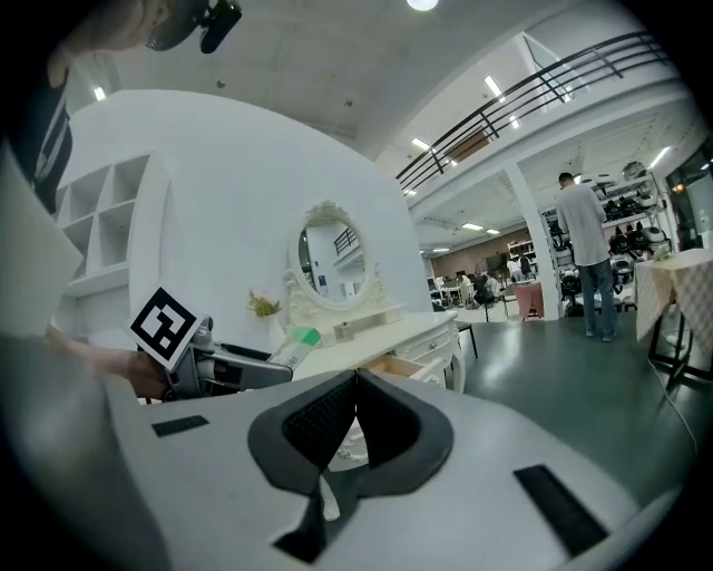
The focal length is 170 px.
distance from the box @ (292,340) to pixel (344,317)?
749 millimeters
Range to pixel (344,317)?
973 millimeters
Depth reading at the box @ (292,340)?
231 millimeters
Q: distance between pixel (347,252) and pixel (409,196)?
3171 millimeters
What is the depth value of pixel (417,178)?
3311 millimeters
